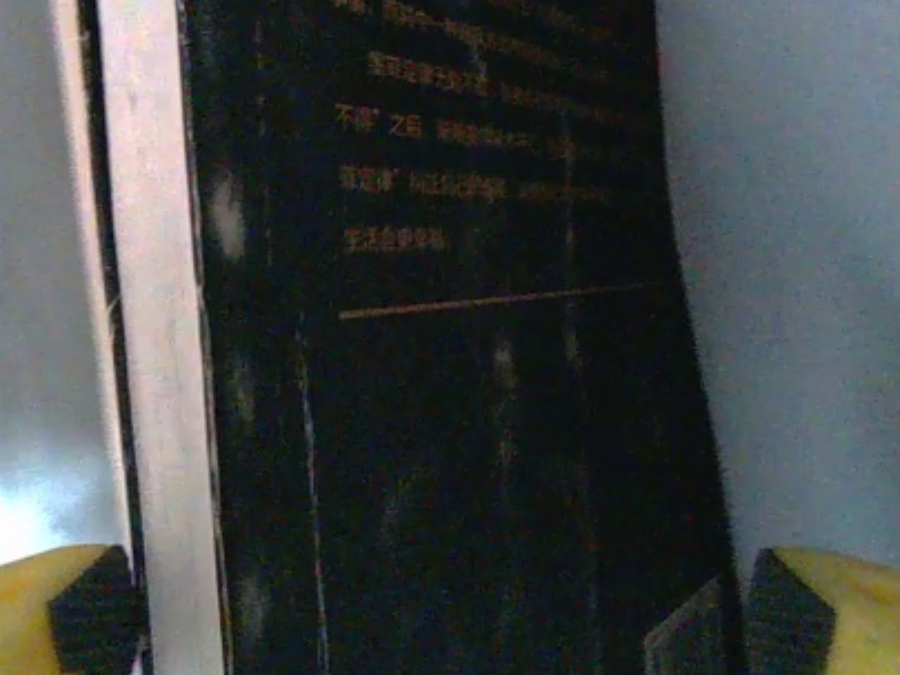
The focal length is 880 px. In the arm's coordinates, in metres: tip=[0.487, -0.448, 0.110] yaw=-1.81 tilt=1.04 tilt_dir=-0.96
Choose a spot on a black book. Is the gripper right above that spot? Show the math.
Black book: at (456, 289)
Spot straight below the gripper: (414, 586)
Error right in the picture ≈ 0.005 m
Error up in the picture ≈ 0.033 m
Picture right, in the arm's axes = (cos(yaw), sin(yaw)) = (cos(-1.81), sin(-1.81)) = (-0.237, -0.972)
Picture up, in the arm's axes = (-sin(yaw), cos(yaw)) = (0.972, -0.237)
Move = error right · picture right + error up · picture up = 0.005 · (-0.237, -0.972) + 0.033 · (0.972, -0.237) = (0.031, -0.013) m
Goal = tip + move = (0.487, -0.448) + (0.031, -0.013) = (0.518, -0.461) m
Length of the move = √(0.031² + (-0.013)²) = 0.034 m
Lined up (within 0.02 m)? 0.034 ≥ 0.02, so no
